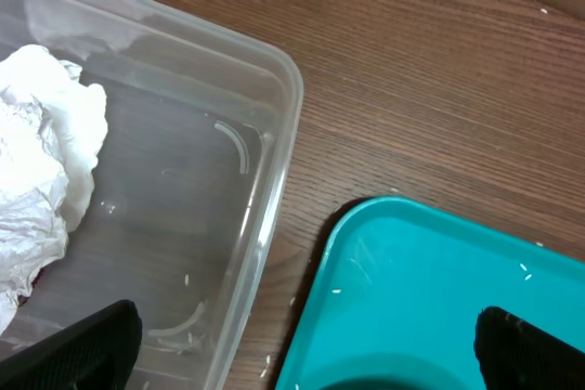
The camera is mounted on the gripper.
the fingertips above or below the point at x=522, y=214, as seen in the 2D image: below
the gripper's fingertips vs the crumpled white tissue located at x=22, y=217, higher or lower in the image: lower
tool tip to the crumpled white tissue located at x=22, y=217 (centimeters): 17.0
